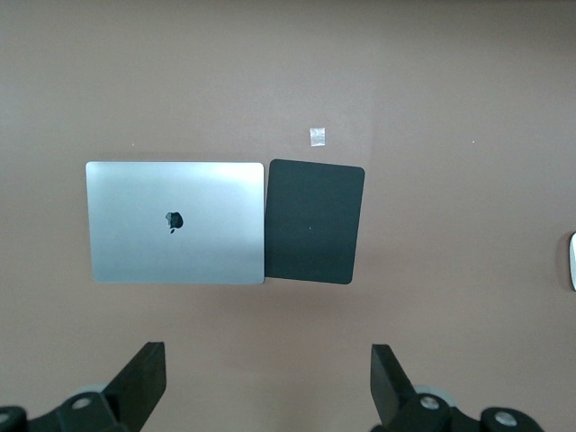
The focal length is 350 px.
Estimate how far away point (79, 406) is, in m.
0.103
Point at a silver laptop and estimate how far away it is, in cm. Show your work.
Pixel: (178, 222)
Opposite edges: (89, 222), (263, 223)
Span in the image = √((263 − 89)² + (223 − 222)²) = 174 px
True span ≈ 30.1 cm
Distance = focal length × true span ÷ span in the image = 350 × 30.1 ÷ 174 = 60.5 cm
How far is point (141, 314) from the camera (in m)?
0.630
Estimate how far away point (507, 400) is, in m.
0.649
